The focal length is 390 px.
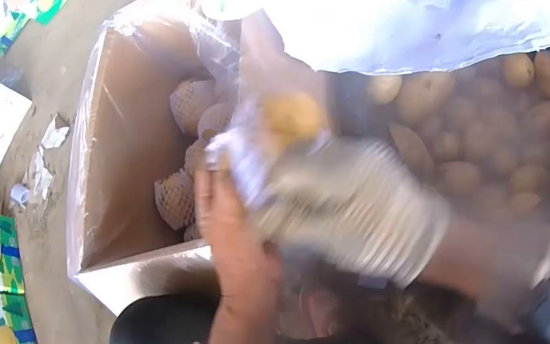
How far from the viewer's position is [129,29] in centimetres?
66.9

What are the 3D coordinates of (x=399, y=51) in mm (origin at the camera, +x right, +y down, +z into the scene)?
(157, -164, 480)

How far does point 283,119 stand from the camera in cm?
31.2

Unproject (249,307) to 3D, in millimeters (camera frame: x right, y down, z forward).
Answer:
(-23, 106, 296)

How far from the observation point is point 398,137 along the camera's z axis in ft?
1.741

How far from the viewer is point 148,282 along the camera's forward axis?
46.2 cm

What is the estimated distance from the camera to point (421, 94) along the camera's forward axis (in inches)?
21.46

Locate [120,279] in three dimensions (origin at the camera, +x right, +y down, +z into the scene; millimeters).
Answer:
(-209, 131, 466)

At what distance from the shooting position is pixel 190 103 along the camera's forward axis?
77.0 cm

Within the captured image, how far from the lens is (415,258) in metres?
0.213

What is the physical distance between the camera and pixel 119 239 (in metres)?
0.587

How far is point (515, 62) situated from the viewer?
0.491m

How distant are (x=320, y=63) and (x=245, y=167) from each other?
258 mm
